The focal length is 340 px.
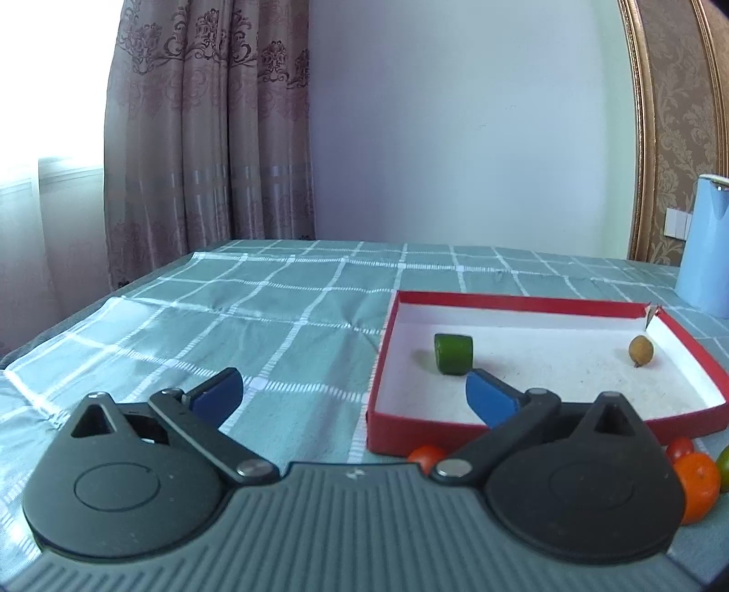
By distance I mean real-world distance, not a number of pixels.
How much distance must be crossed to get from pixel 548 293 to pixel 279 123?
3.664ft

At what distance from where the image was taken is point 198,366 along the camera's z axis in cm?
27.3

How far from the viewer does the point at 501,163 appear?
1.04m

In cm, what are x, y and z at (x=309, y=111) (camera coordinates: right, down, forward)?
(-19.3, -73.3, 126.1)

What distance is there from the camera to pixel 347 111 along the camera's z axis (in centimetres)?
120.0

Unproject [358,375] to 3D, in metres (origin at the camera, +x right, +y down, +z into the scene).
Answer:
(0.002, 0.069, 0.267)

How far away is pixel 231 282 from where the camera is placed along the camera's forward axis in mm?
473

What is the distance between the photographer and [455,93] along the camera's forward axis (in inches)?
40.21

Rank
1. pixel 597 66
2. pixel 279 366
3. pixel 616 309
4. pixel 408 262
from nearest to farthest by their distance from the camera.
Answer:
pixel 279 366 < pixel 616 309 < pixel 408 262 < pixel 597 66

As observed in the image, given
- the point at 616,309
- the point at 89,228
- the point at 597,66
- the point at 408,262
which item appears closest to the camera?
the point at 616,309

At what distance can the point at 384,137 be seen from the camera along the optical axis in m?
1.18

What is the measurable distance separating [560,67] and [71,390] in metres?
1.42

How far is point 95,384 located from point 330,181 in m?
1.23

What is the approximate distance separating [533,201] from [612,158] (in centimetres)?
34.6

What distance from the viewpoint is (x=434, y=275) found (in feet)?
1.64

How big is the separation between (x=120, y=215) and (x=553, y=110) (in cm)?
132.9

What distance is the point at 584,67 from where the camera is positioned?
2.548ft

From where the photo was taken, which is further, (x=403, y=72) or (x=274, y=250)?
(x=403, y=72)

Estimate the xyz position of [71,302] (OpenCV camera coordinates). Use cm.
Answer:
(-71.7, 3.3, 63.7)

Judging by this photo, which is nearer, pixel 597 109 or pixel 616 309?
pixel 616 309

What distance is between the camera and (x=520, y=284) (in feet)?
1.51

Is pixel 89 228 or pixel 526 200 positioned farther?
pixel 526 200

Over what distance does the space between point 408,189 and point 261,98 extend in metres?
0.65
